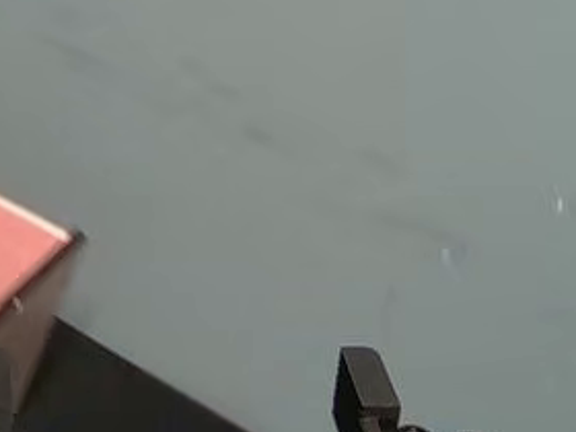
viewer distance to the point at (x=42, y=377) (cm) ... 46.2
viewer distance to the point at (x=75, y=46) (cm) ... 47.5
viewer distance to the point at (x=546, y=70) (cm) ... 43.1
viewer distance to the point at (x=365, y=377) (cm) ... 16.2
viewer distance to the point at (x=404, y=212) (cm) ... 47.0
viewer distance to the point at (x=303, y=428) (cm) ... 52.6
